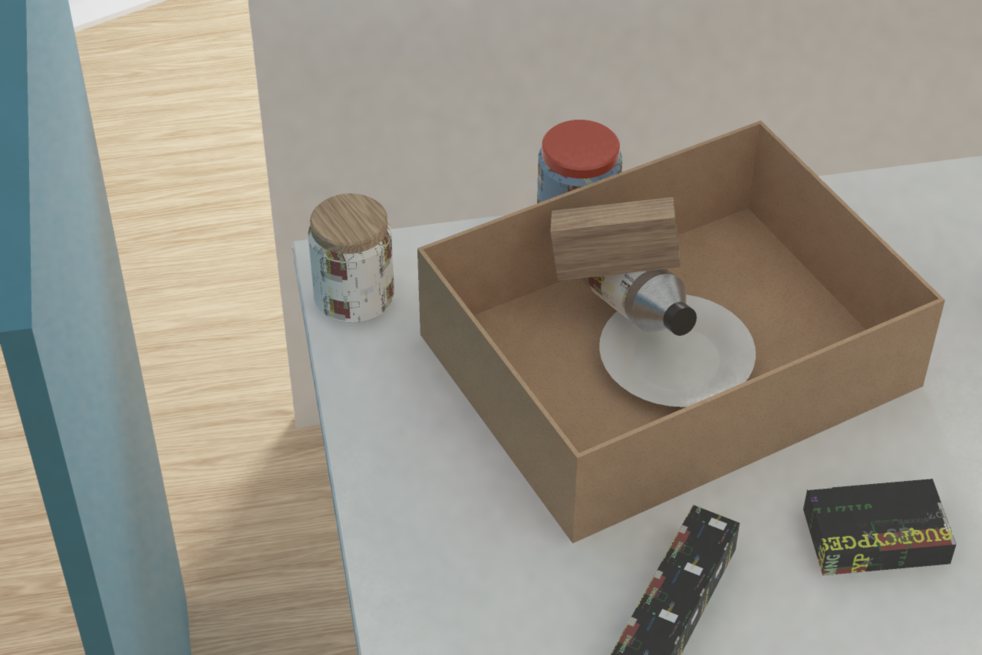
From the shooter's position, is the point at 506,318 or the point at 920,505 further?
the point at 506,318

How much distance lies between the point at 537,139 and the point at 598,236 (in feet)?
1.740

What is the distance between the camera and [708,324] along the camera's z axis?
1.837 m

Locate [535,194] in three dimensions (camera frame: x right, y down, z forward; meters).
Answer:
(0.056, -0.170, 2.332)

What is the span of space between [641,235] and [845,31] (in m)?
0.623

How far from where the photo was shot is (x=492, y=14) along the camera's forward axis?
211.9 cm

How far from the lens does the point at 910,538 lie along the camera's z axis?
1627 millimetres

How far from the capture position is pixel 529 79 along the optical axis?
2.197m

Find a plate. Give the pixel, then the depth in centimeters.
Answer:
[680,358], 181.2 centimeters

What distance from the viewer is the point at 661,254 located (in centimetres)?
176.5

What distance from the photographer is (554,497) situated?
5.448 ft

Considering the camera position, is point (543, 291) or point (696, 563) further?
point (543, 291)

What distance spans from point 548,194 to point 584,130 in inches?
2.95

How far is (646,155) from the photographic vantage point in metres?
2.320

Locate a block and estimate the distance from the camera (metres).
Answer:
[615,238], 1.759 metres

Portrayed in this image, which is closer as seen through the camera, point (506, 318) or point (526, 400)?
point (526, 400)

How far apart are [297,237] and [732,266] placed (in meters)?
0.639

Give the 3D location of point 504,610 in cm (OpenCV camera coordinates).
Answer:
(1.2, 24.9, 160.8)

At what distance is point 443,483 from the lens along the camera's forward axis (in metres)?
1.709
